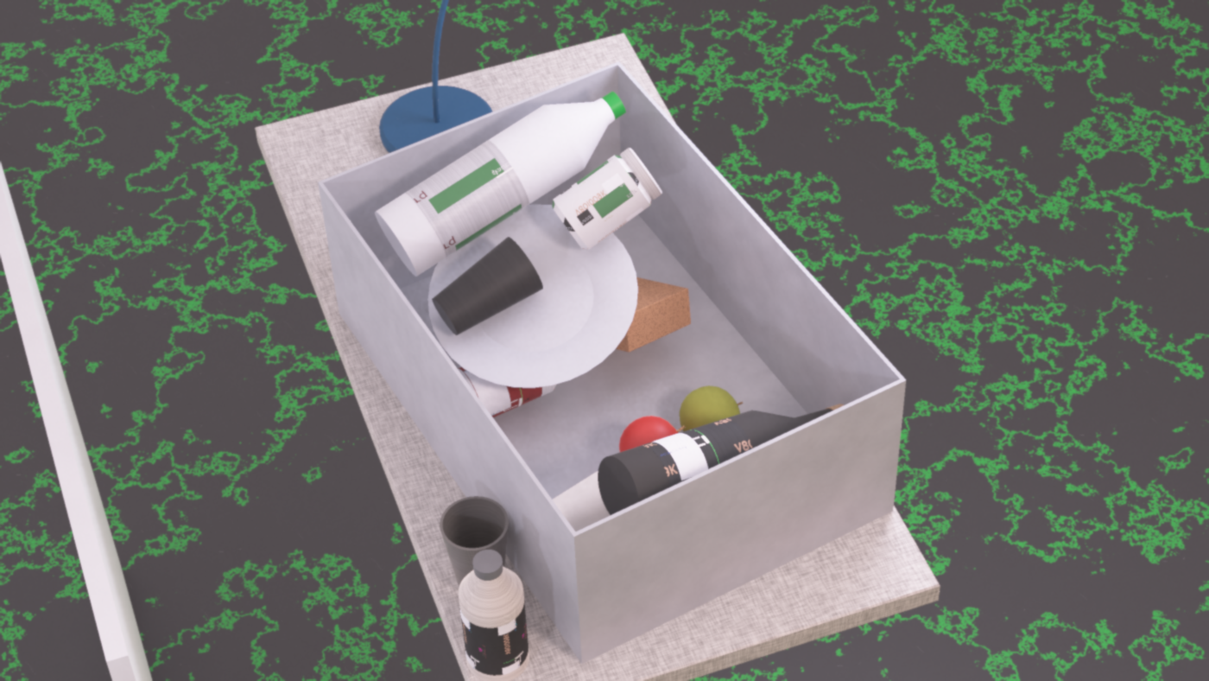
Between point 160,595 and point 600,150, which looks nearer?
point 600,150

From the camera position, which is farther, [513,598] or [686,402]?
[686,402]

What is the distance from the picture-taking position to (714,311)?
2.833m

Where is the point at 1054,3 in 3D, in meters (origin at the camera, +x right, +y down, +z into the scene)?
(0.857, -0.642, 4.463)

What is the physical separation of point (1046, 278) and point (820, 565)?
1.530 meters

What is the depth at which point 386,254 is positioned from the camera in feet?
9.259

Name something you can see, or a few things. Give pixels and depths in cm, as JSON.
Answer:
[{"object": "plate", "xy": [550, 317], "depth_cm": 269.0}, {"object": "cup", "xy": [488, 287], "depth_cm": 264.2}]

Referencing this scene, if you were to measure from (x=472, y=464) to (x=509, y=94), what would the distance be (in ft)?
2.345

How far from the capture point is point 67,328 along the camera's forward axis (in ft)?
12.991

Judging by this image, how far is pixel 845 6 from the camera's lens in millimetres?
4474

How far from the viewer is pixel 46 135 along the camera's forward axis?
4292mm

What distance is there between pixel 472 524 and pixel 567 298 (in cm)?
30.6

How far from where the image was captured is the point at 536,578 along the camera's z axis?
2.521 m

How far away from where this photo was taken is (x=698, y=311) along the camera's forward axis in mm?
2834

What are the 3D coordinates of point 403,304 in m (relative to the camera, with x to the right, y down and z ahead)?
(-0.220, -0.039, 2.565)

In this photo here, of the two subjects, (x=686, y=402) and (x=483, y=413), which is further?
(x=686, y=402)

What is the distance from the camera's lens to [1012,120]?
4243 millimetres

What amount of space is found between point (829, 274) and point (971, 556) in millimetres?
632
